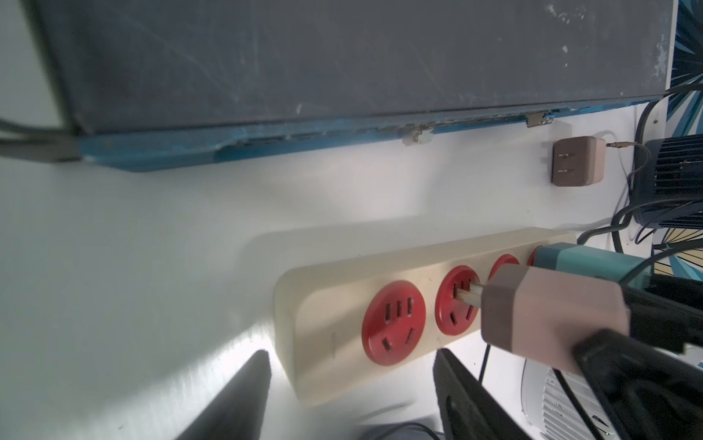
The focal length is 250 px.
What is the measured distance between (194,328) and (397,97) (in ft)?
0.374

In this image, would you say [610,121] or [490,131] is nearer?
[490,131]

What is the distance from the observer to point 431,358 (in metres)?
0.175

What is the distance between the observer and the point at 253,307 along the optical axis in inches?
4.34

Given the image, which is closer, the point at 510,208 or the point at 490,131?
the point at 490,131

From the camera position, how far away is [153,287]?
0.300 feet

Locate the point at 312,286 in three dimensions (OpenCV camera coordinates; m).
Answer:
(-0.015, 0.025, 0.099)

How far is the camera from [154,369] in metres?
0.094

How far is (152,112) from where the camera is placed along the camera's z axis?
0.176 feet

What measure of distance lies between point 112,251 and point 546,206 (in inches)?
12.35

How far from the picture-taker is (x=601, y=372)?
8.2 centimetres

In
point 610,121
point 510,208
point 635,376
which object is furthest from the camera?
point 610,121

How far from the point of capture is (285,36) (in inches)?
2.58

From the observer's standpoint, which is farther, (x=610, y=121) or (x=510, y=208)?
(x=610, y=121)

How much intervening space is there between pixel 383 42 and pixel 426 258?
3.81 inches

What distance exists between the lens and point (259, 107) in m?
0.064

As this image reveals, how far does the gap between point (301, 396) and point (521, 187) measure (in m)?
0.223

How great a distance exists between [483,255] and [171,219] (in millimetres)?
156

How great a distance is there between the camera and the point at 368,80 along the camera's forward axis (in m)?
0.080

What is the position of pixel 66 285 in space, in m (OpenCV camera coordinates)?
(-0.093, 0.020, 0.080)

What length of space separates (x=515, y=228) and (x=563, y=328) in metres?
0.144

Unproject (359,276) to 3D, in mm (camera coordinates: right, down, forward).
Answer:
(4, 23, 108)

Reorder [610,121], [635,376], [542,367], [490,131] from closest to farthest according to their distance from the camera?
1. [635,376]
2. [490,131]
3. [542,367]
4. [610,121]
